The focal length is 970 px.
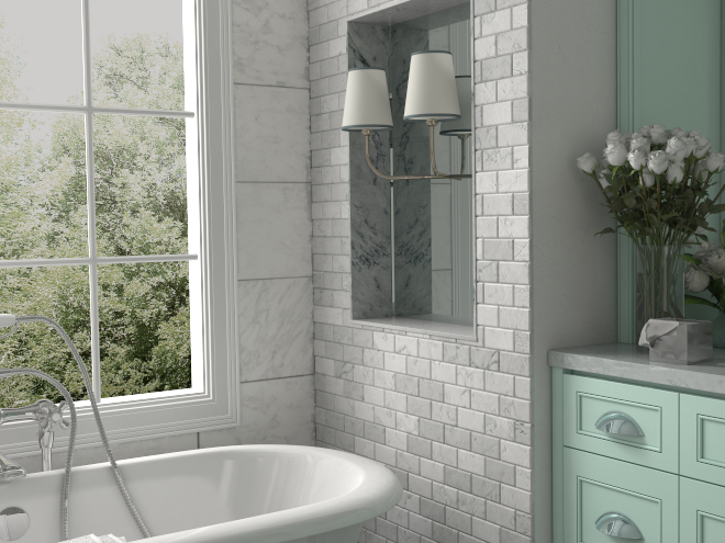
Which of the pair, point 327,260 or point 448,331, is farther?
point 327,260

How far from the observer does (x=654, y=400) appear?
255 centimetres

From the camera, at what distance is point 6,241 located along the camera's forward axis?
26.5 feet

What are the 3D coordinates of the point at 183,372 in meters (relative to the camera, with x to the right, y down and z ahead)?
(-1.66, 0.94, 9.01)

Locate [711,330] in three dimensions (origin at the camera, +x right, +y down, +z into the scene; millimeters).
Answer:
(923, 157, 2601)

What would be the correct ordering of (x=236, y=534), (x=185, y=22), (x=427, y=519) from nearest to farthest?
(x=236, y=534), (x=427, y=519), (x=185, y=22)

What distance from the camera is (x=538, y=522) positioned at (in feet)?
9.37

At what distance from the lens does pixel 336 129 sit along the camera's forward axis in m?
3.62

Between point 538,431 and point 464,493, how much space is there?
1.28 feet

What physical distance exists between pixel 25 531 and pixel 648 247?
6.60 feet

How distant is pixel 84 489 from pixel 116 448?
36 centimetres

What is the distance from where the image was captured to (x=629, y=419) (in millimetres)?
2620

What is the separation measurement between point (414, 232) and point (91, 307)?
1.18 metres

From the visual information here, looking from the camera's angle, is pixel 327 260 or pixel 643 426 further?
pixel 327 260

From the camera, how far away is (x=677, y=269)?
272cm

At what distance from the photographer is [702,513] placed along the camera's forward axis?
7.99ft

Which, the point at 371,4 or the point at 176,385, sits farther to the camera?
the point at 176,385

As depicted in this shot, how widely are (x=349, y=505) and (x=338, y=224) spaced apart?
1274 mm

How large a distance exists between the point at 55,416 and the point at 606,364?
165 cm

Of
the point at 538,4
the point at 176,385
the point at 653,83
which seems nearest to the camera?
the point at 538,4

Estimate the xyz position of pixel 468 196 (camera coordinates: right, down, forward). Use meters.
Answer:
(0.36, -0.25, 3.29)

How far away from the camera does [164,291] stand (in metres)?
8.87

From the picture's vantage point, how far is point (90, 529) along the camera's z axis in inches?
119
